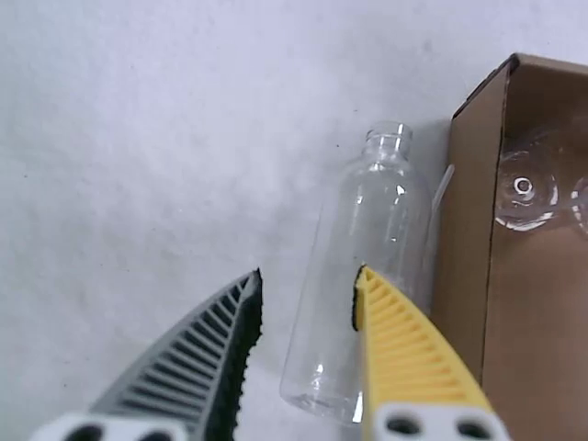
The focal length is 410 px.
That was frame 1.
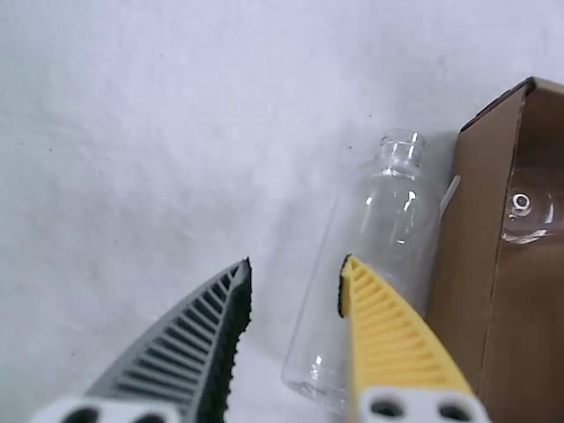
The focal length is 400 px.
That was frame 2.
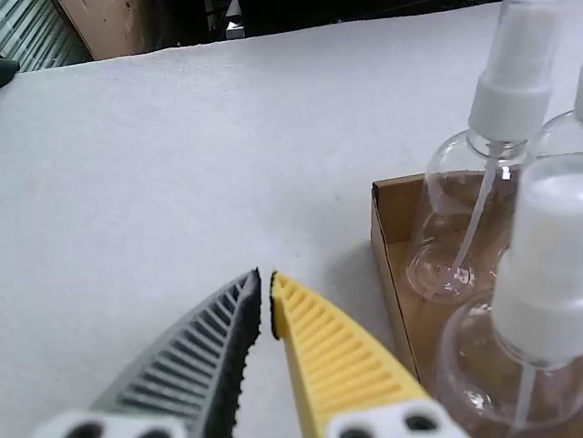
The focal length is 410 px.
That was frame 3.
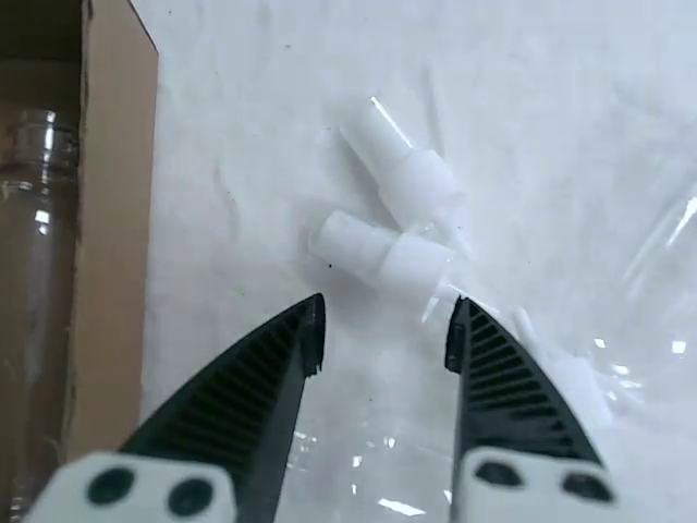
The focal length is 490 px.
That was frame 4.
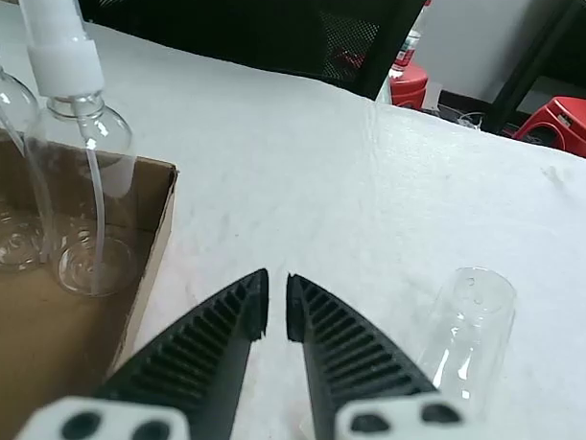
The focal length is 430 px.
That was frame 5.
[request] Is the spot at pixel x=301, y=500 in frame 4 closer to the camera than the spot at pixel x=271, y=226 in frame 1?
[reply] yes
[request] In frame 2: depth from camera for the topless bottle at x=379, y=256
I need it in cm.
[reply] 18.4 centimeters
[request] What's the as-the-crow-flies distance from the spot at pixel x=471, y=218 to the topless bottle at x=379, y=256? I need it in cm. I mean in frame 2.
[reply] 4.2 centimeters
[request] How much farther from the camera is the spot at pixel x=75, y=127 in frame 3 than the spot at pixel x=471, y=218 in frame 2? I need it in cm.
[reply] 20.2 centimeters
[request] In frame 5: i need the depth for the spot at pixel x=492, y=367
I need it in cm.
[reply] 24.6 centimeters
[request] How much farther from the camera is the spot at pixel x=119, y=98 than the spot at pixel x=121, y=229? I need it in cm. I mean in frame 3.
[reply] 10.4 centimeters
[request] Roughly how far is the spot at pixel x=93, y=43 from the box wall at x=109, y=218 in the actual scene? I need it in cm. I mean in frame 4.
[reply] 4.2 centimeters
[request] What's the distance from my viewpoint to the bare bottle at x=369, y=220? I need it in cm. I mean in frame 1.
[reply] 18.6 centimeters
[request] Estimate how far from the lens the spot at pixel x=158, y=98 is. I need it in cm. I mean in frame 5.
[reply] 35.9 centimeters
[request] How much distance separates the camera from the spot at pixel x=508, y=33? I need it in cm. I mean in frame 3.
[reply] 12.2 centimeters
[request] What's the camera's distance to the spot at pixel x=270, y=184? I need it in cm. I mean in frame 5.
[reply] 31.6 centimeters
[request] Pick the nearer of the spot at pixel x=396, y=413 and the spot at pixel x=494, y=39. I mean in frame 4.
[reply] the spot at pixel x=396, y=413
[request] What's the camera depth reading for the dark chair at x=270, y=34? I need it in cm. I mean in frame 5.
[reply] 55.1 centimeters
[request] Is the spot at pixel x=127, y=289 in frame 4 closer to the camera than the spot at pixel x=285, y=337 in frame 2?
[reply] yes
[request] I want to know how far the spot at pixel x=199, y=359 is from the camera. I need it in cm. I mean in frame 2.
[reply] 8.8 centimeters
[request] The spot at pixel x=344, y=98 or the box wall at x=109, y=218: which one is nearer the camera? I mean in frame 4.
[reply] the box wall at x=109, y=218
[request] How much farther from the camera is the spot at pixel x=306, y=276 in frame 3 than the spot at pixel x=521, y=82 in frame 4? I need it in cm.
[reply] 5.8 centimeters
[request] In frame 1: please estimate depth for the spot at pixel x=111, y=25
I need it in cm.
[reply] 19.9 centimeters
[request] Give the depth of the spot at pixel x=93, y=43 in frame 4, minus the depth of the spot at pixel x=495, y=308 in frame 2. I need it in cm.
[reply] -7.1 centimeters
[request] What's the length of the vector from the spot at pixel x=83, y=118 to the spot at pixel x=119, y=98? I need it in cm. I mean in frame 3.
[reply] 3.8 centimeters
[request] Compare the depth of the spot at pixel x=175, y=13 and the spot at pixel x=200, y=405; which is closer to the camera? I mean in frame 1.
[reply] the spot at pixel x=200, y=405
